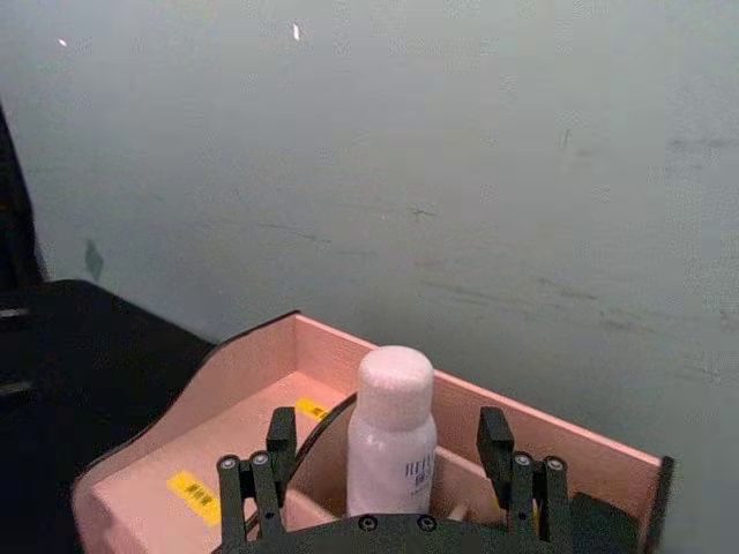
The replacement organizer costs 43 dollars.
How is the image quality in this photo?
The photo is somewhat grainy and soft, with dim lighting.
Which one's further back, the spot at pixel (580, 199) or the spot at pixel (521, 309)?
the spot at pixel (521, 309)
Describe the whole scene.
A white bottle with a rounded cap stands in a pink organizer that has dividers and yellow barcode labels. Black gripper fingers are on either side of the bottle. Behind it is a plain grey-green wall with dark scuff marks, and a dark object is on the left.
From the camera, how far is the facial cleanser seen at (390, 444)?
20.8 cm
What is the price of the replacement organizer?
43 dollars
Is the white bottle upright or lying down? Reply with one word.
Upright
